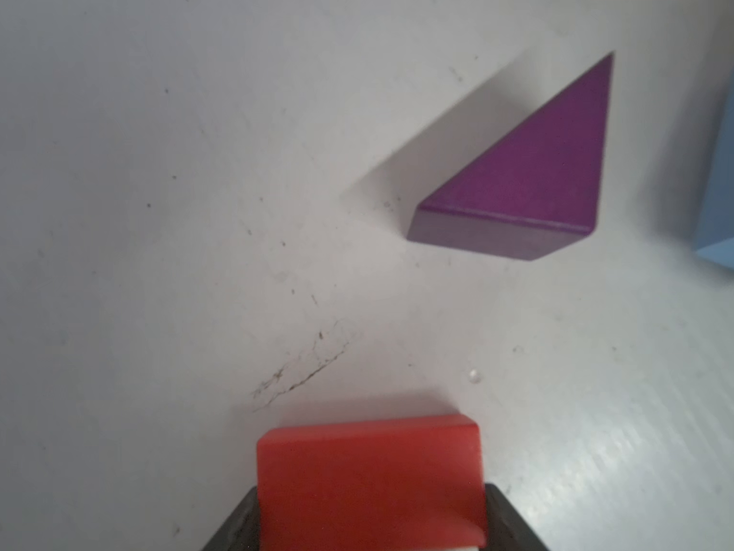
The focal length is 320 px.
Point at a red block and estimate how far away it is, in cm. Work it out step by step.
Position in the image: (375, 487)
Edge pixels: (258, 497), (482, 479)
Size in the image = √((482 − 258)² + (497 − 479)²) = 225 px
Real size ≈ 5.8 cm
Distance from the camera = focal length × real size ÷ size in the image = 320 × 5.8 ÷ 225 = 8.2 cm
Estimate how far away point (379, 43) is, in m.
0.103
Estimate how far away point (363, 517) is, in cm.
8.3
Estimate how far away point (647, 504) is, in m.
0.095
